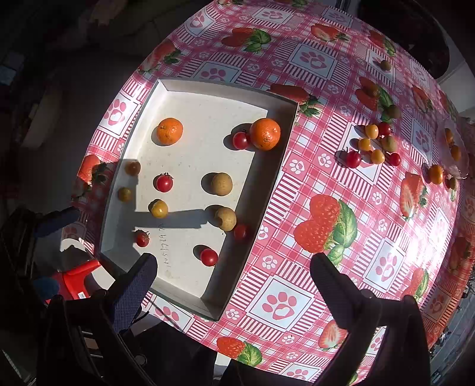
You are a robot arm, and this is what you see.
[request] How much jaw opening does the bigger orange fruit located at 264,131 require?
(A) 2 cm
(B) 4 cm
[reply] B
